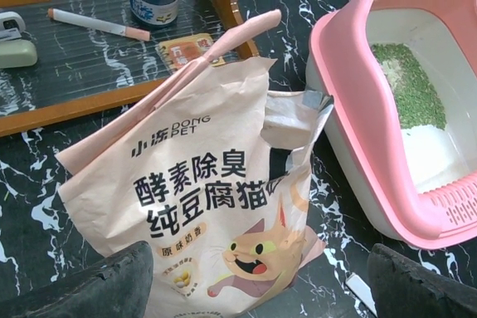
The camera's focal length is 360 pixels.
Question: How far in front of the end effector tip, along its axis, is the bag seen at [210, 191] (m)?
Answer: 0.12

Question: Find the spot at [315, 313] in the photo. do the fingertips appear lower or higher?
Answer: higher

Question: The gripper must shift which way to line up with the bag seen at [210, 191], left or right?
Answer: left

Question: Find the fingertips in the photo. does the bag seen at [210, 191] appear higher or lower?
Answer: higher

